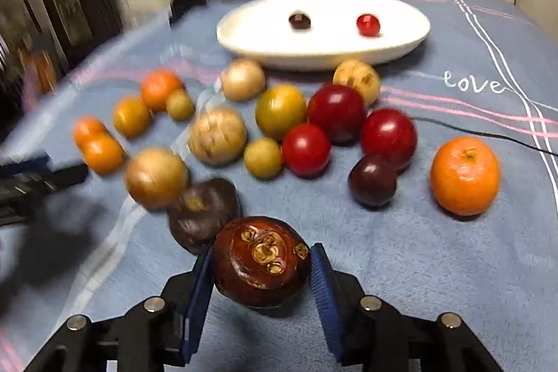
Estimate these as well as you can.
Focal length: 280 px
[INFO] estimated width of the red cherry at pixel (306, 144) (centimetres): 3.0
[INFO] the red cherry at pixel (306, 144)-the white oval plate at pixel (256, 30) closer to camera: red cherry
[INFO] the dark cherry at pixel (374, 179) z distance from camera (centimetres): 14.0
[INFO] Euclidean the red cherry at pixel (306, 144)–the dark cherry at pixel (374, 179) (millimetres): 47
